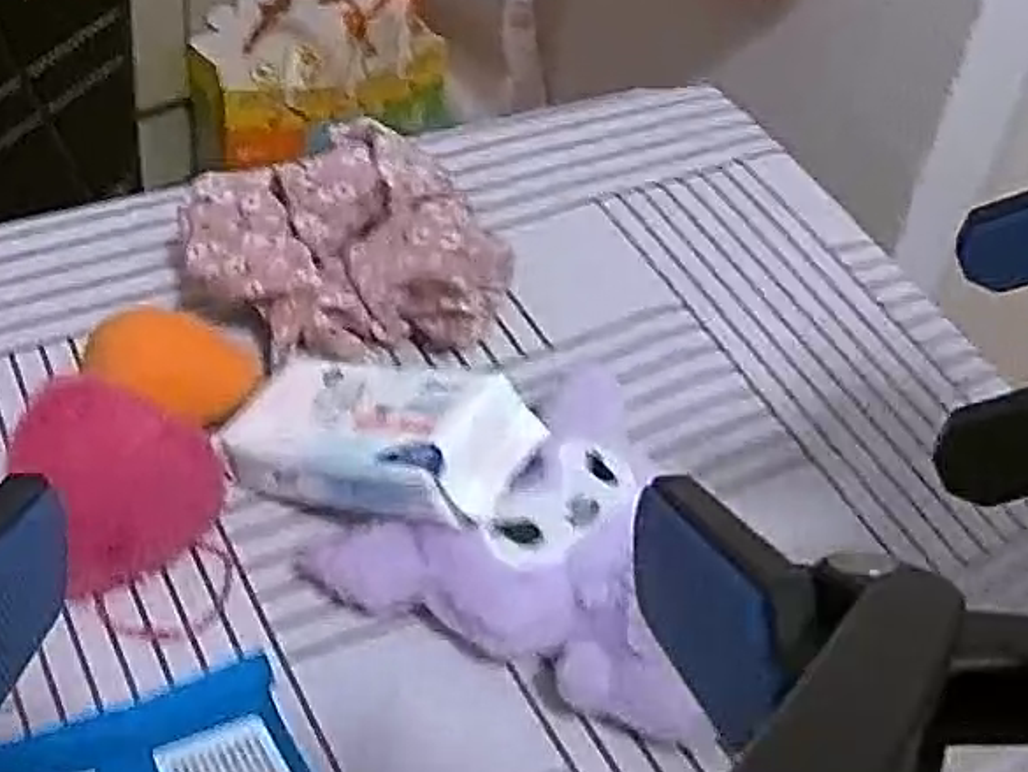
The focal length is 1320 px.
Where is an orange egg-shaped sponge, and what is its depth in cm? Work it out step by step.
Position in the image: (169, 357)
Opposite edges: (101, 322), (245, 398)
Size in the image = √((245 - 101)² + (398 - 322)²) = 163 px
Physical size ≈ 4.7 cm
Depth = focal length · physical size / size in the image = 1320 · 4.7 / 163 = 38.1 cm
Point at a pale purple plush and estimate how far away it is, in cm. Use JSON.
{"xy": [561, 604], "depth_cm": 31.3}
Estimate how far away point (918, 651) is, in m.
0.081
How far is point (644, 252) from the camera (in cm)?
45.7
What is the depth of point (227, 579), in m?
0.346
